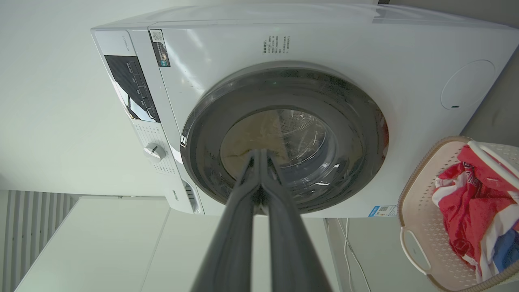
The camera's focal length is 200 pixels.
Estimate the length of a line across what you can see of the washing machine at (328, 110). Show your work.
Actual size ≈ 80.9 cm
Opposite edges: (125, 110), (475, 110)
Size in the image = 475 - 125 = 350 px
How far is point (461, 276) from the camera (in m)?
0.41
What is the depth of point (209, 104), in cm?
38.0
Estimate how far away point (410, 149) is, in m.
0.51
